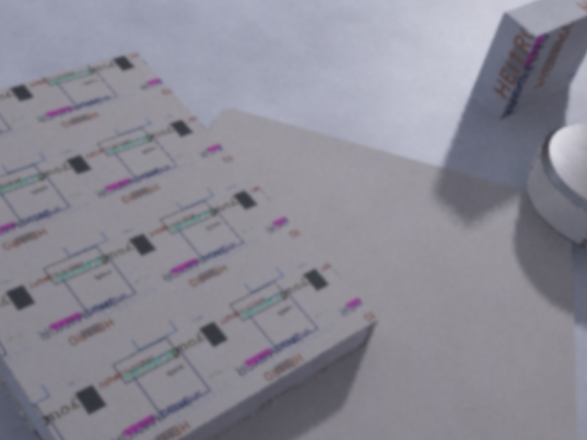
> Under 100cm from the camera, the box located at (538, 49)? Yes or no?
yes
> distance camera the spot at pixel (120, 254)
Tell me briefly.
Around 46.1cm.
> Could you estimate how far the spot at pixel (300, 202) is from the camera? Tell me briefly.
Estimated at 53.6cm.
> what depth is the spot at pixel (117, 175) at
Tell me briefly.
Roughly 49.4cm from the viewpoint.
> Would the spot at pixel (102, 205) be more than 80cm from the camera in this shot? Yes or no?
no
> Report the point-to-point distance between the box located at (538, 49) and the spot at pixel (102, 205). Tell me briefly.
Around 29.3cm.
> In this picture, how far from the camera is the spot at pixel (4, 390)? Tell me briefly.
43.3cm, roughly.
